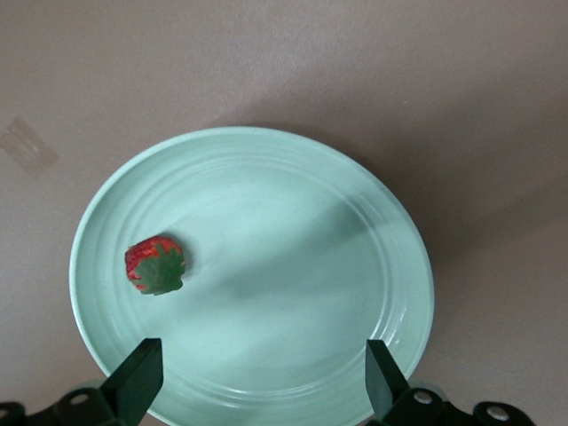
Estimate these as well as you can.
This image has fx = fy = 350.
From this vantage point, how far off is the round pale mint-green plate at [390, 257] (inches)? 7.3 inches
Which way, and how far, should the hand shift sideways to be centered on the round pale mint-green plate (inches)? 2.6 inches to the right
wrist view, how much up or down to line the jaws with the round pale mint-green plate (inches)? 1.5 inches up
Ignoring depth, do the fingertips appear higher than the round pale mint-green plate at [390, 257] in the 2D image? no
